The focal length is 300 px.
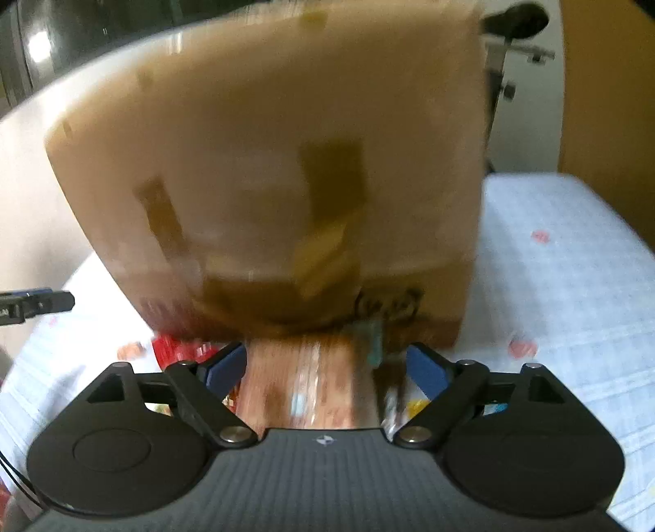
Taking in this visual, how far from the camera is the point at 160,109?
12.0 cm

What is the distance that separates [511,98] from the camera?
68.0cm

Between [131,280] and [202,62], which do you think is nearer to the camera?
[202,62]

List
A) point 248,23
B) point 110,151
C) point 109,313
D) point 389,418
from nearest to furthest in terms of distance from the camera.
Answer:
point 248,23 → point 110,151 → point 389,418 → point 109,313

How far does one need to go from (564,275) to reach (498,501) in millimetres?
291

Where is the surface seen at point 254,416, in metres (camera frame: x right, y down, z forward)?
(-0.042, 0.084, 0.160)

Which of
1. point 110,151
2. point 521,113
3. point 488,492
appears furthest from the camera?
point 521,113

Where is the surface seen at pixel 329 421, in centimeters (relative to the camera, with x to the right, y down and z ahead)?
(0.1, 7.9, 14.8)

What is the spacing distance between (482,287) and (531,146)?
107.0 centimetres

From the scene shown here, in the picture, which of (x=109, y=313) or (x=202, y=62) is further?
(x=109, y=313)

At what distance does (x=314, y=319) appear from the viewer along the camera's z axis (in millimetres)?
203

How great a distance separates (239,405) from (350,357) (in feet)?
0.245

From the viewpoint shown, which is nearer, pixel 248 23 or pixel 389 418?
pixel 248 23

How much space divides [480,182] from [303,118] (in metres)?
0.087

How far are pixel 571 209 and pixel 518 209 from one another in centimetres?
9.1

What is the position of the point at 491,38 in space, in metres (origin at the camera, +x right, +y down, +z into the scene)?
(0.473, -0.673, 0.579)

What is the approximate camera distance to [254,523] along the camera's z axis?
0.033 metres

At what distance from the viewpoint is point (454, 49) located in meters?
0.090

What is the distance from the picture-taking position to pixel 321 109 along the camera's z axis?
0.114 m

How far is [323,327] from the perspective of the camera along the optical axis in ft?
0.673

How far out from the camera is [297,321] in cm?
20.4

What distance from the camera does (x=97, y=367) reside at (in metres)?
0.256

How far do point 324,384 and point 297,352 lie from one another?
31 mm
